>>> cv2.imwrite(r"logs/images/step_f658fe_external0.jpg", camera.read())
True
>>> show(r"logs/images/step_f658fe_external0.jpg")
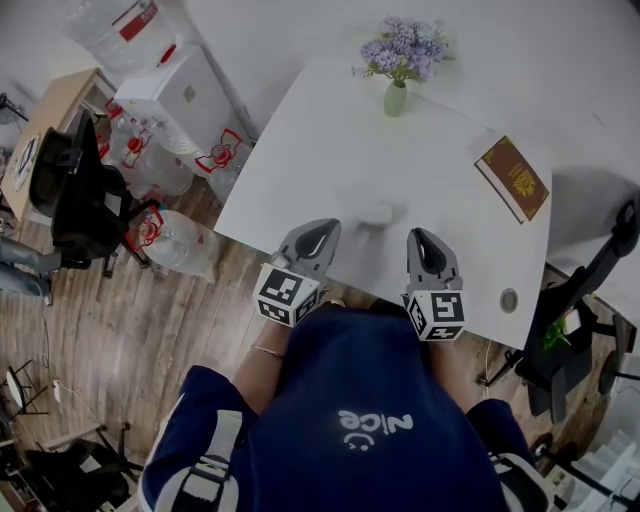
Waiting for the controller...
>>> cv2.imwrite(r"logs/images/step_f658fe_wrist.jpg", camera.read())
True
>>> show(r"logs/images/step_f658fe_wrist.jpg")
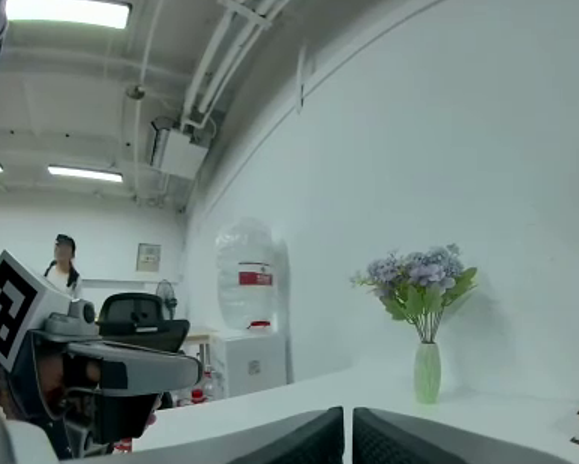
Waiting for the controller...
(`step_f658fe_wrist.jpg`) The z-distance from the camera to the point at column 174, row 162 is 11 feet.
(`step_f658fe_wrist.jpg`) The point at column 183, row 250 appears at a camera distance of 16 feet.
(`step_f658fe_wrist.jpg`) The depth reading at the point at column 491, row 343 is 1 foot.
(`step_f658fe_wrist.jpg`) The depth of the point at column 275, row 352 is 3 feet.
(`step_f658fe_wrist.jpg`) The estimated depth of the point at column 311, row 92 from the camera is 4 feet.
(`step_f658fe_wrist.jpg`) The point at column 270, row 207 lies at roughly 5 feet from the camera.
